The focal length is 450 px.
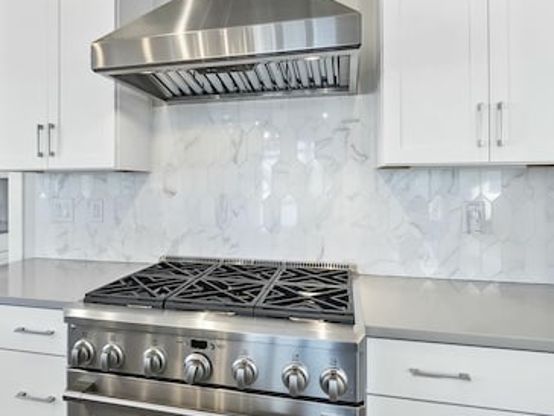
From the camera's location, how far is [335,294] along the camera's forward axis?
1602mm

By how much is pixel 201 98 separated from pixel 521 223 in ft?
4.80

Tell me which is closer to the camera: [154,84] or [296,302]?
[296,302]

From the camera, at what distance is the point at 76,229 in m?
2.32

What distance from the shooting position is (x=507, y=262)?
6.36 ft

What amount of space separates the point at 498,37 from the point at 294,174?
947 mm

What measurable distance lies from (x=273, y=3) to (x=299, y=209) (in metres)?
0.90

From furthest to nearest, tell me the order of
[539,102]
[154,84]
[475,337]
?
[154,84] > [539,102] > [475,337]

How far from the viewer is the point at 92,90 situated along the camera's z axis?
73.5 inches

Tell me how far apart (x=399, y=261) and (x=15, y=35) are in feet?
6.48

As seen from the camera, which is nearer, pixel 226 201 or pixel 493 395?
pixel 493 395

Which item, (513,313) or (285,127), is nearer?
(513,313)

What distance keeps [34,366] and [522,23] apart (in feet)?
6.70

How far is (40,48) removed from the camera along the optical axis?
190 centimetres

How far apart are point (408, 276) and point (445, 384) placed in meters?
0.71

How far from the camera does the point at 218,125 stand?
7.01 ft

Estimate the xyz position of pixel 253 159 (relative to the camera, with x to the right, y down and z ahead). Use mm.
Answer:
(-117, -232, 2116)

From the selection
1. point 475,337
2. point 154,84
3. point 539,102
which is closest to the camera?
point 475,337

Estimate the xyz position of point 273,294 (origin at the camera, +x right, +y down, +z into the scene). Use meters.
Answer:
(-0.02, 0.30, 1.59)

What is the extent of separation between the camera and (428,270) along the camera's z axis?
1994 mm

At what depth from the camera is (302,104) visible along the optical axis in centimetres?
205

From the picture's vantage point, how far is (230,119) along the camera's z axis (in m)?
2.12

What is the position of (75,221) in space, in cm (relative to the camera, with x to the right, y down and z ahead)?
(-107, 7, 232)
